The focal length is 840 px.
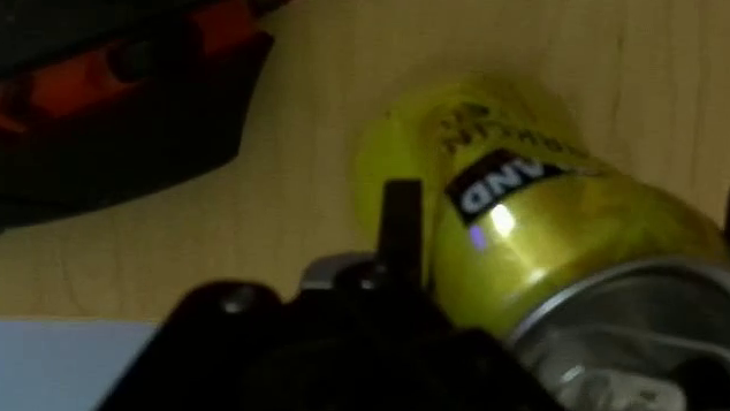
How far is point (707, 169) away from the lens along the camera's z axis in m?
0.233

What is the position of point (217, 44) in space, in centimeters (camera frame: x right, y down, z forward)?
(-3.2, -3.6, 18.6)

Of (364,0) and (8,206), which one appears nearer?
(8,206)

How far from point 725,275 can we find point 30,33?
138mm

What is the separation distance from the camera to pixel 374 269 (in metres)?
0.125

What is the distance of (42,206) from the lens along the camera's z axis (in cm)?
18.8

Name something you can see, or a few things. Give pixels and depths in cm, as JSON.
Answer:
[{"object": "yellow can", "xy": [578, 234], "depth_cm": 13.2}]

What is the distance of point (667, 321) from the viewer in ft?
0.420

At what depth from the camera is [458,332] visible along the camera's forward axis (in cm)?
10.4

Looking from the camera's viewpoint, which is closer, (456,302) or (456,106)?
(456,302)

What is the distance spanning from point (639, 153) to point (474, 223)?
10.4 cm

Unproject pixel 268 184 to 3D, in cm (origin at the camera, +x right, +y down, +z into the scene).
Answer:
(-2.5, -0.6, 22.3)

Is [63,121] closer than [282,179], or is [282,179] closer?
[63,121]

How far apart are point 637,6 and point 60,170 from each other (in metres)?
0.146

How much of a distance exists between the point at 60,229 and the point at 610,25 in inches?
5.95

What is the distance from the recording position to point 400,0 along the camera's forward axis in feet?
0.680

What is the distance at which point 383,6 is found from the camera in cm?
20.8

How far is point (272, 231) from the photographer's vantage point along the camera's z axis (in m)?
0.228
